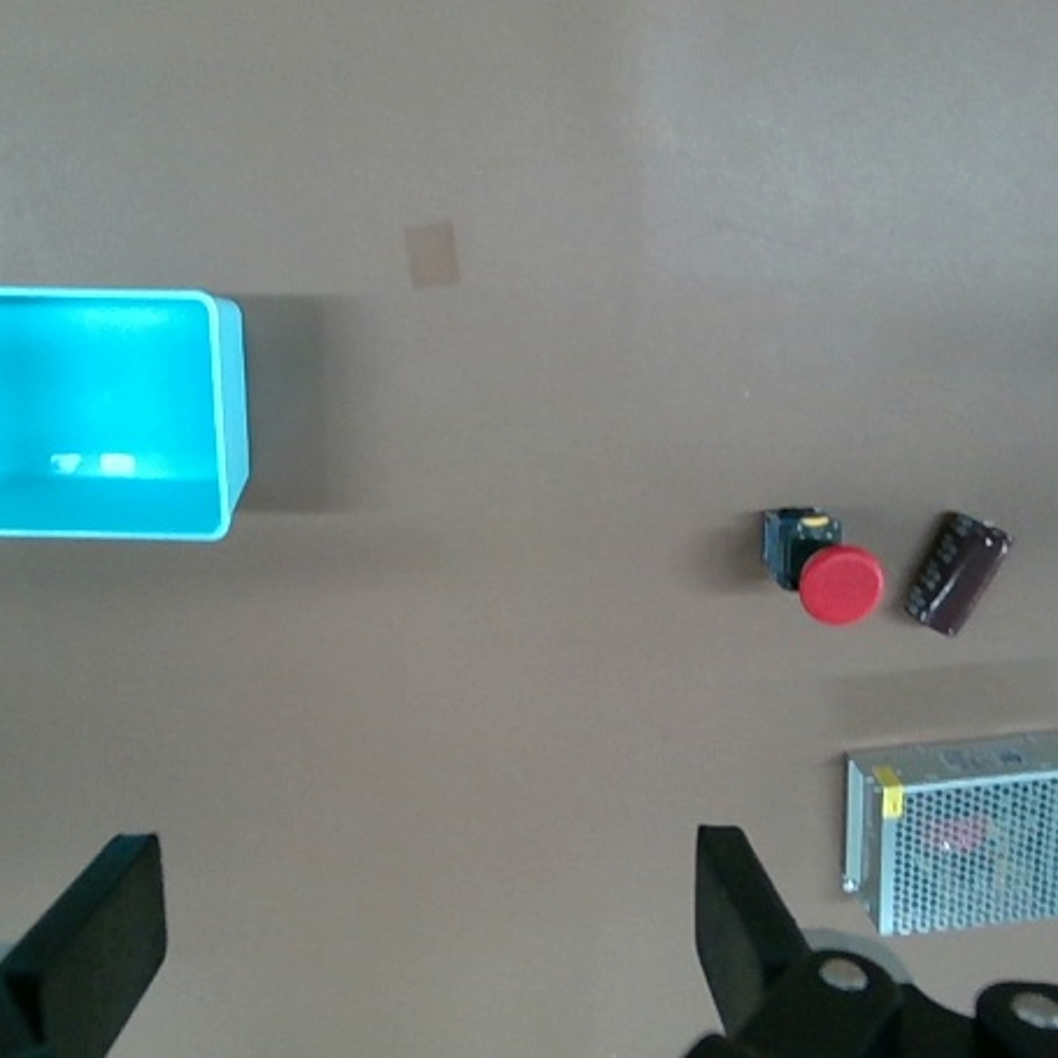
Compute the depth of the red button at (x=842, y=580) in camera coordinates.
40.8cm
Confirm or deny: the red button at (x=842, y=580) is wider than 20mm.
yes
